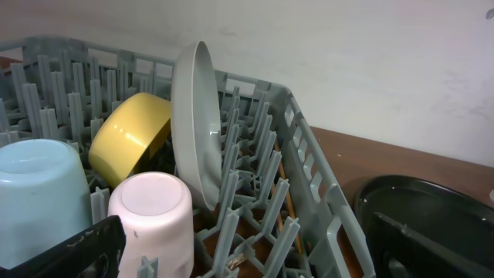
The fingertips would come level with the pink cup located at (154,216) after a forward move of 6 centimeters.
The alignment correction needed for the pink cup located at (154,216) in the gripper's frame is 6 centimeters left and 5 centimeters down.
